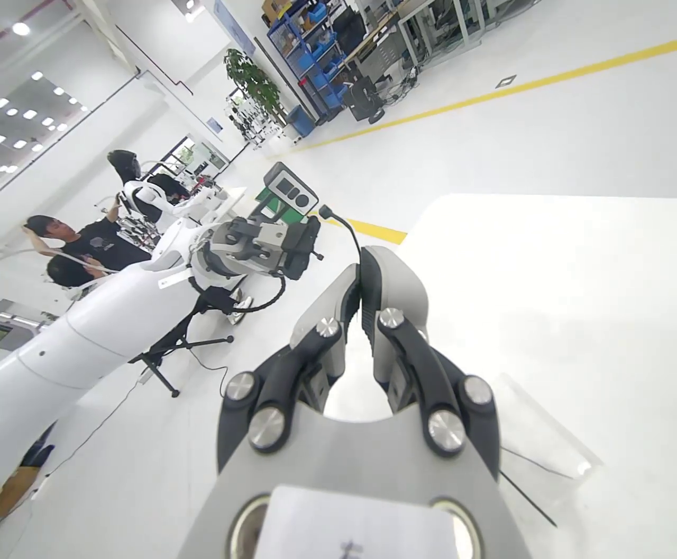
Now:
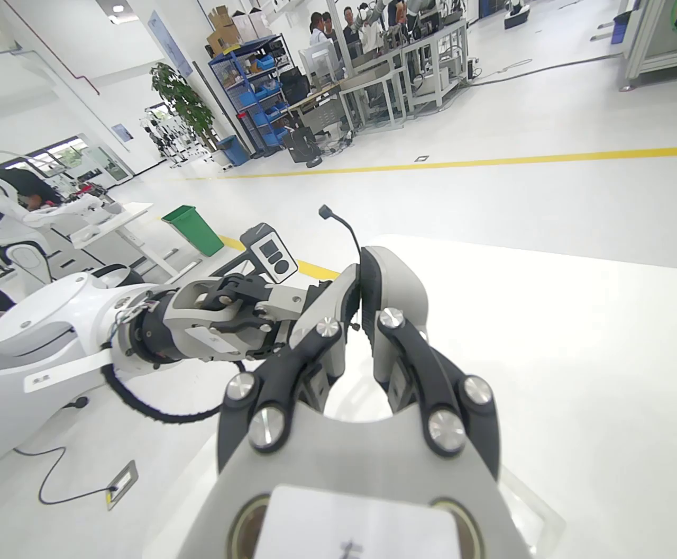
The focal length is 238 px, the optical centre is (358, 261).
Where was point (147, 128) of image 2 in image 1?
[230, 116]
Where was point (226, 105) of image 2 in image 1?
[288, 74]
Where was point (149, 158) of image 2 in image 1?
[237, 144]
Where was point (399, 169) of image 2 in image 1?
[475, 103]
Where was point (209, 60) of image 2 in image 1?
[267, 30]
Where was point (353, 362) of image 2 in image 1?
hidden
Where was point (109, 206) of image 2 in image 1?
[219, 194]
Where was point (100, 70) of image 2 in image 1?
[189, 70]
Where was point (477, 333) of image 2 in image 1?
[540, 294]
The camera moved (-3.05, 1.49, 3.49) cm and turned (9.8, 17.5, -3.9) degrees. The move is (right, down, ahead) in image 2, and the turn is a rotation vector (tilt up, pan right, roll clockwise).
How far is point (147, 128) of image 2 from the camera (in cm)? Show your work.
In image 1: (230, 116)
Lens distortion: small
With the camera's turn undone = (230, 116) rotated by (-9.8, -17.5, 3.9) degrees = (146, 130)
Parallax in y = 130 - 128 = 2 px, too small to triangulate
Depth by eye ≈ 510.1 cm
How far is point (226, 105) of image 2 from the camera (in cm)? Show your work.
In image 1: (288, 74)
Lens distortion: small
With the camera's turn undone = (288, 74) rotated by (-9.8, -17.5, 3.9) degrees = (226, 107)
Parallax in y = 107 - 105 = 2 px, too small to triangulate
Depth by eye ≈ 439.5 cm
